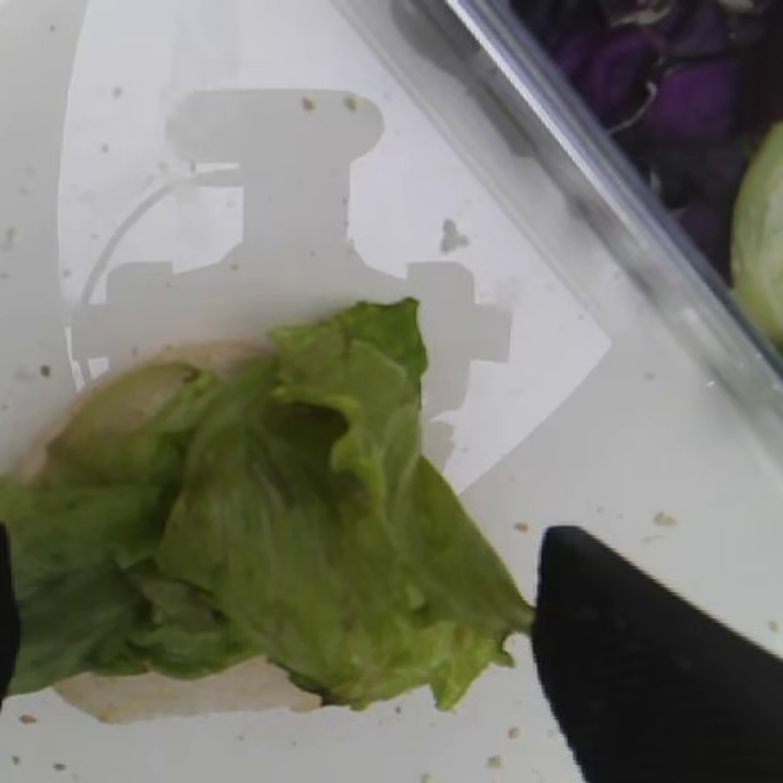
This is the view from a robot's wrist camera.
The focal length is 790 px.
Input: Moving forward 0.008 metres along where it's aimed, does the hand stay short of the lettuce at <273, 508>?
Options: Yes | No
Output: Yes
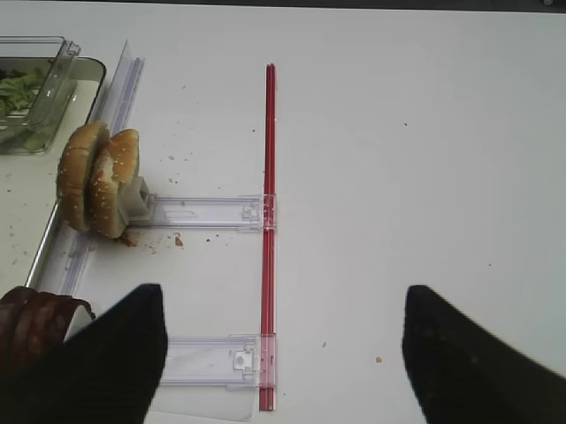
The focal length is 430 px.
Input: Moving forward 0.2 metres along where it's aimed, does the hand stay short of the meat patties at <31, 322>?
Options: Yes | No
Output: No
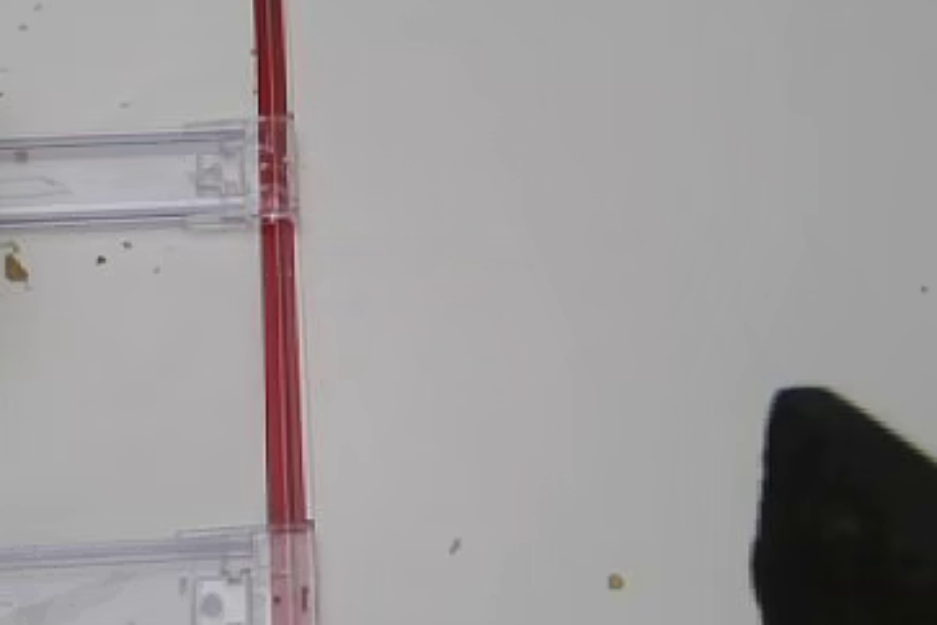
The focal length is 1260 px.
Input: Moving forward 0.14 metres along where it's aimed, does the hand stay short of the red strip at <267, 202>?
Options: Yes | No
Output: Yes
